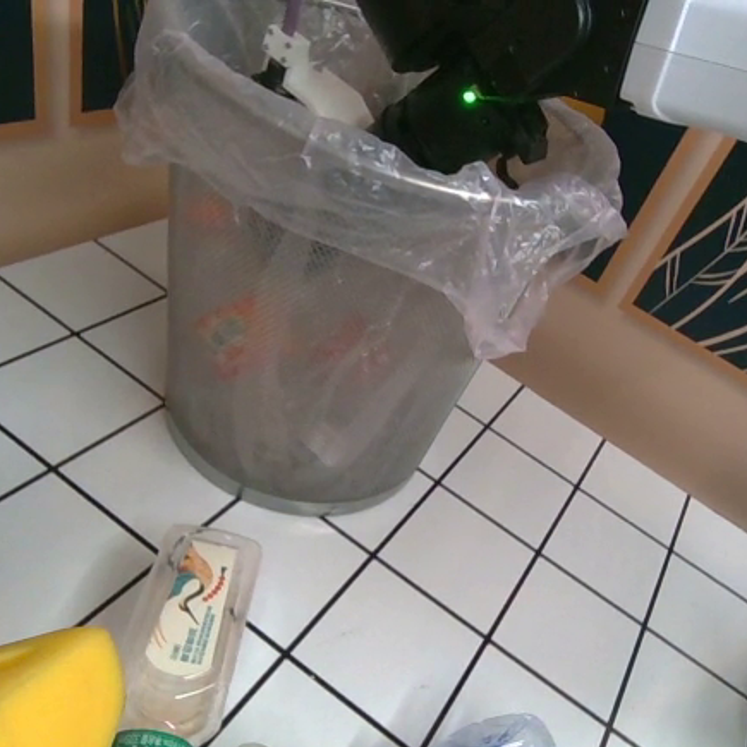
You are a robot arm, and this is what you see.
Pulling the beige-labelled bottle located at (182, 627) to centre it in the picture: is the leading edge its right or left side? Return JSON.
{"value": "right"}
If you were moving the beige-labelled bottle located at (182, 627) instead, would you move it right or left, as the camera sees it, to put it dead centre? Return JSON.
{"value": "right"}
